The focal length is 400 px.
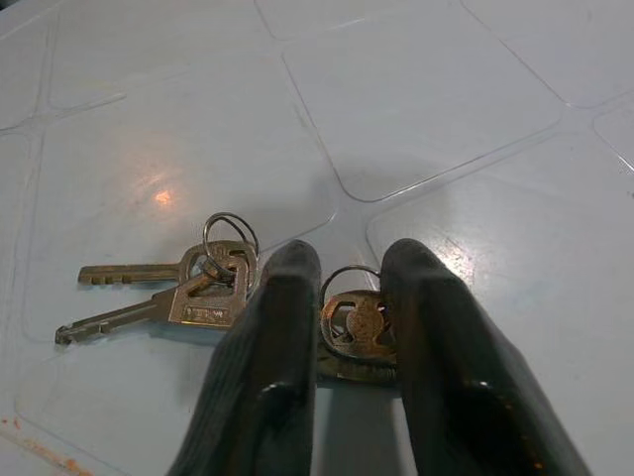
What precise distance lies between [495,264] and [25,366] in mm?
142

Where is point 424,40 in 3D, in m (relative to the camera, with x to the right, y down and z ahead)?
(0.058, -0.106, 0.215)

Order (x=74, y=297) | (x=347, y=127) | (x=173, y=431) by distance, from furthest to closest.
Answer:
1. (x=347, y=127)
2. (x=74, y=297)
3. (x=173, y=431)

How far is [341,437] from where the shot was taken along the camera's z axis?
95mm

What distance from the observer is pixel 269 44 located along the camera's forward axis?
8.57 inches

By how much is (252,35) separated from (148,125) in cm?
8.8

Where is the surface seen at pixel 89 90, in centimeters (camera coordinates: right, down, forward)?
(-11.3, -7.1, 19.6)

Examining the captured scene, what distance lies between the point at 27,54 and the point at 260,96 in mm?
141

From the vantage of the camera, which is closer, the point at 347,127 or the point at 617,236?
the point at 617,236

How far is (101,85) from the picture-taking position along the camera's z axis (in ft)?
0.651

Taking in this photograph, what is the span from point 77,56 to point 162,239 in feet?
0.502

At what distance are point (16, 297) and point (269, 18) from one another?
0.645 feet

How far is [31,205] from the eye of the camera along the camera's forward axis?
14.8cm

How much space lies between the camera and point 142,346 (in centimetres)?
11.5

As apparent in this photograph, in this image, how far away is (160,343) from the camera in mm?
116

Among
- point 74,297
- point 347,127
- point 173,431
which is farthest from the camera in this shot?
point 347,127

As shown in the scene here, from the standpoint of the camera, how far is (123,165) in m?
0.161

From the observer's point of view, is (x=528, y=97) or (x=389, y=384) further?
(x=528, y=97)

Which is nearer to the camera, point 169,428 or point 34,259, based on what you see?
point 169,428

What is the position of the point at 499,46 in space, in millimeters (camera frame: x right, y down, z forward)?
(97, -100, 209)

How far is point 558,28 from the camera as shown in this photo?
218 mm

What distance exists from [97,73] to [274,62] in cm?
9.2

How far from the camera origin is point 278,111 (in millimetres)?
181
